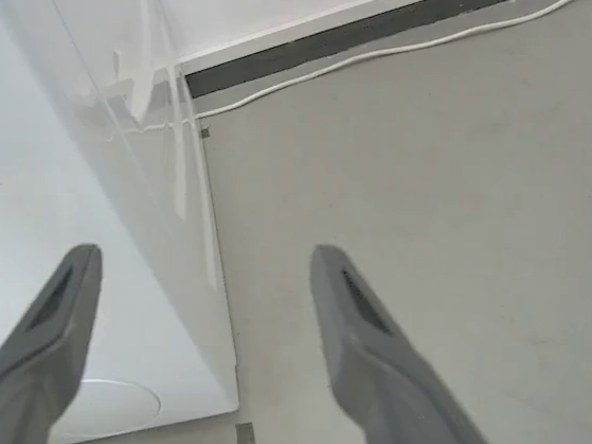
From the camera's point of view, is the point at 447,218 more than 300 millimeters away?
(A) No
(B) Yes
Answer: (B) Yes
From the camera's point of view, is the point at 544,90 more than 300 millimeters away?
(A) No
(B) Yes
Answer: (B) Yes
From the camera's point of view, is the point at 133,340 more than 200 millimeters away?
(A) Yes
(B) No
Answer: (A) Yes
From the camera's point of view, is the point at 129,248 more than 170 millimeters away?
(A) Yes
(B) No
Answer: (A) Yes
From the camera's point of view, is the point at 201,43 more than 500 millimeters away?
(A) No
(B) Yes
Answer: (B) Yes
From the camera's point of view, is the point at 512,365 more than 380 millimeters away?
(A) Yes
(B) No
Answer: (A) Yes
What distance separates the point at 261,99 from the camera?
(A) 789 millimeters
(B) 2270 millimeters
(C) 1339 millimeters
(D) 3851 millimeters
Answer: (A) 789 millimeters
